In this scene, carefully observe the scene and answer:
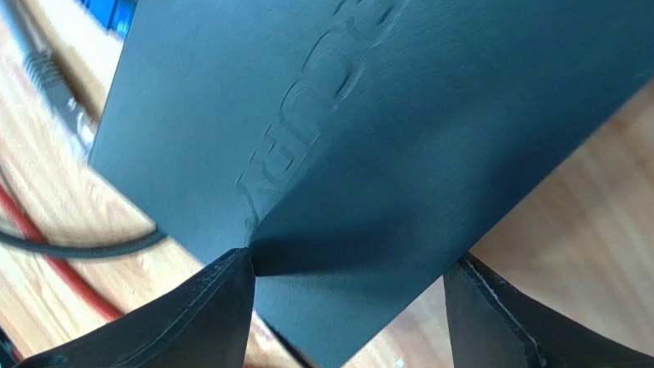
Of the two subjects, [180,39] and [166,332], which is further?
[180,39]

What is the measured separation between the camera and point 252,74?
127mm

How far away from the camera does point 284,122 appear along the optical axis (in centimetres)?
12.9

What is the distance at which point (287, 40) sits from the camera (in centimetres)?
12.0

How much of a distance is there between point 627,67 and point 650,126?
3.1 cm

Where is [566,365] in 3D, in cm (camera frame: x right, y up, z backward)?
(3.1, -2.3, -6.7)

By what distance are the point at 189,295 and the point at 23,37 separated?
0.15 metres

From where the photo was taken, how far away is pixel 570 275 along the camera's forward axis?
13.8cm

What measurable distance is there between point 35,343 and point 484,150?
30.8 centimetres

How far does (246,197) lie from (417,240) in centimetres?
4.7

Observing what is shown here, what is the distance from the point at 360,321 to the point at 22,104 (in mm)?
178

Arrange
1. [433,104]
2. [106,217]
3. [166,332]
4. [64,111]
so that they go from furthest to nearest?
[106,217], [64,111], [433,104], [166,332]

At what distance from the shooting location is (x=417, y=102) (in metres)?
0.11

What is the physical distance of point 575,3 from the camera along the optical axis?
0.09 m

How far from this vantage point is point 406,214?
0.12 metres

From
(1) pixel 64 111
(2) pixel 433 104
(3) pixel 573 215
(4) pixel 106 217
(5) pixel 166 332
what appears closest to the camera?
(5) pixel 166 332

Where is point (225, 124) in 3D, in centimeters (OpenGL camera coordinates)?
(-2.6, 1.5, -13.7)

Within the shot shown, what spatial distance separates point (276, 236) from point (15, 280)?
0.735 ft

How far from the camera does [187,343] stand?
0.298 feet

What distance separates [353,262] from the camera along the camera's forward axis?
138 mm

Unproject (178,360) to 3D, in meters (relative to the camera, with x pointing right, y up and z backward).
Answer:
(-0.024, -0.029, -0.087)

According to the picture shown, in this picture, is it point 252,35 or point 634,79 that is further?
point 252,35

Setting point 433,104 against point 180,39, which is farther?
point 180,39
